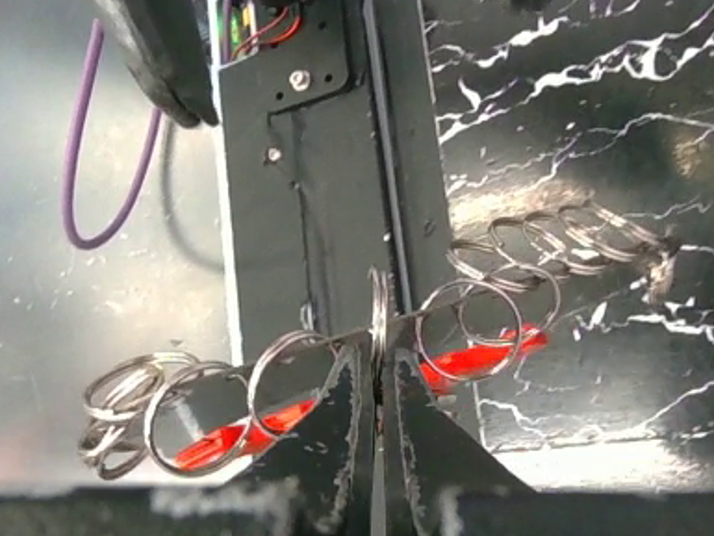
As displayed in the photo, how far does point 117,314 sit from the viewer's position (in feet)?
1.86

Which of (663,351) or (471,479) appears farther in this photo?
(663,351)

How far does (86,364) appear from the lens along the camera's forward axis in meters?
0.58

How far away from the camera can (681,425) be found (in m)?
0.37

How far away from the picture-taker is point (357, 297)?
0.47m

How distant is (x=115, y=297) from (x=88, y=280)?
0.116 ft

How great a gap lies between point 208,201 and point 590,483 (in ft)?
1.06

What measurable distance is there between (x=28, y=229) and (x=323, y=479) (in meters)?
0.62

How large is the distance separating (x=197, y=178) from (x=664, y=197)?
32.8 cm

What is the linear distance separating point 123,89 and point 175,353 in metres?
0.23

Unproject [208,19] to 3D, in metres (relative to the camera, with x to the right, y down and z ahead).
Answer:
(-0.115, -0.192, 0.565)

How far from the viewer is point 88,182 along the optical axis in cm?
60.3

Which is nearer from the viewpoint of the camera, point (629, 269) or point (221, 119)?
point (629, 269)

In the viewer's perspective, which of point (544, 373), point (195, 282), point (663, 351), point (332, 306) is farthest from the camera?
point (195, 282)

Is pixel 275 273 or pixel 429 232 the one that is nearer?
pixel 429 232

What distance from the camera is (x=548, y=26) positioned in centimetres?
42.9

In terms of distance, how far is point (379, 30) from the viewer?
1.607ft

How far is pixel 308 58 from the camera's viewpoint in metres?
0.50

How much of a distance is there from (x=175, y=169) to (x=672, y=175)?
354 mm

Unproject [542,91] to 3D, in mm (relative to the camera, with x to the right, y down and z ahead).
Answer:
(110, -105, 427)

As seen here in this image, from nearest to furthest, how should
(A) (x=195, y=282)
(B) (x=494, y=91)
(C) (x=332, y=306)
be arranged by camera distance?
(B) (x=494, y=91), (C) (x=332, y=306), (A) (x=195, y=282)

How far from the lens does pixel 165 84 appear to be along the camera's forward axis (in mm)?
93

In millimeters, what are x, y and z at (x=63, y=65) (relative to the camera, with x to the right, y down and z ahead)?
(-254, -176, 639)
